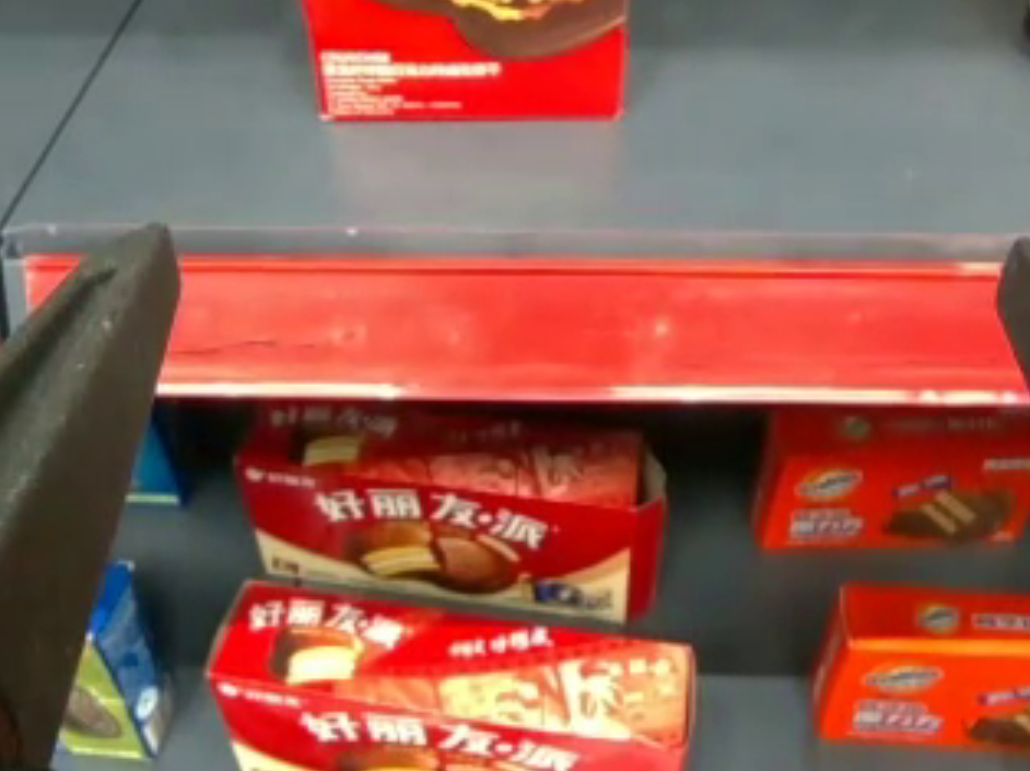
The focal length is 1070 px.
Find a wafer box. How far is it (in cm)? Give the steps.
Pixel: (428, 710)
Edges: (207, 678), (684, 750)
Size in pixels = √((684 - 207)² + (750 - 678)²) = 482 px
Real size ≈ 21.2 cm
Depth = focal length · real size / size in pixels = 1070 · 21.2 / 482 = 47.1 cm
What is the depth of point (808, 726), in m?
0.533
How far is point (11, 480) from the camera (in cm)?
8.5
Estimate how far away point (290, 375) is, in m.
0.278
